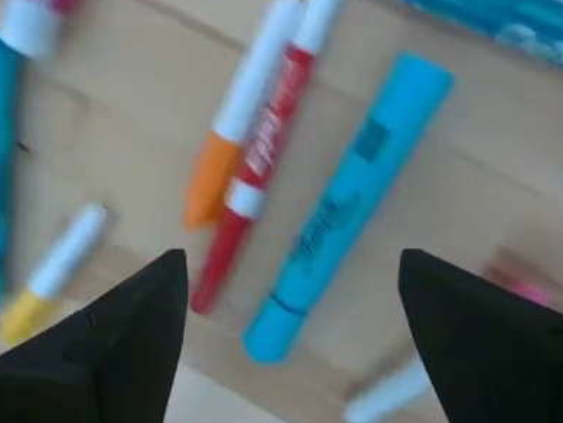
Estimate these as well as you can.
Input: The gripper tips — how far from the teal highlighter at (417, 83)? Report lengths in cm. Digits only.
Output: 6.6
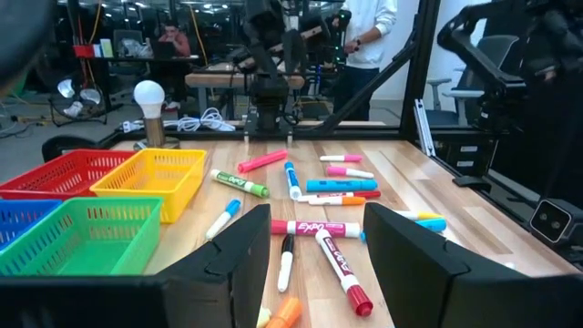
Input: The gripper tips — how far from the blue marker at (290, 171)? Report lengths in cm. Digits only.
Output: 42.1
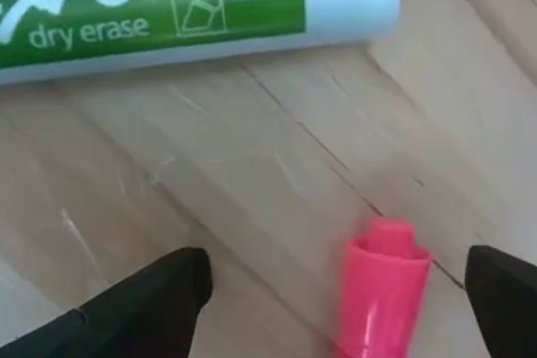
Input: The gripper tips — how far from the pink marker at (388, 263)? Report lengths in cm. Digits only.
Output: 2.2
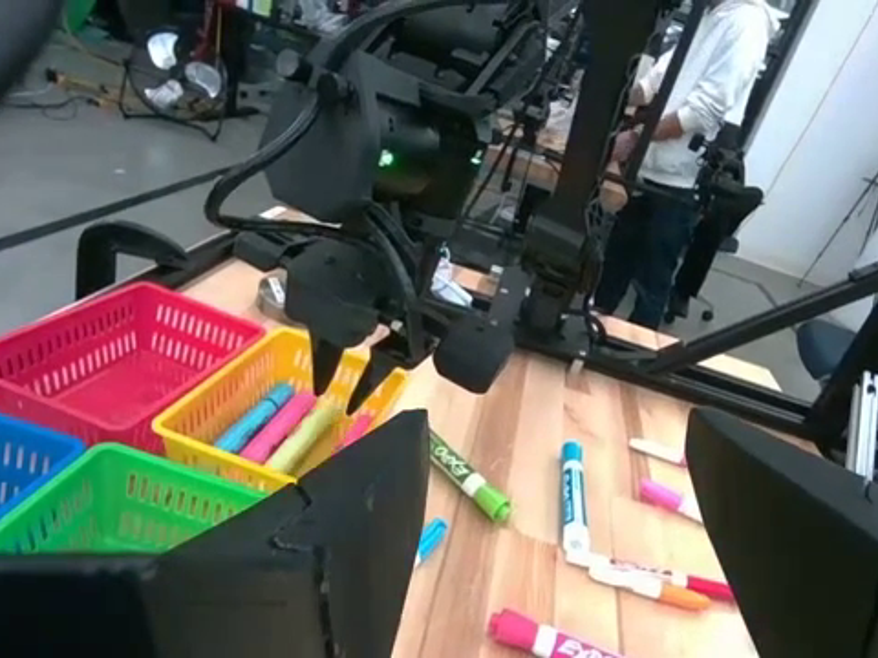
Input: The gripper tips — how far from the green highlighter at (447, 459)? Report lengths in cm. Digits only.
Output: 36.4
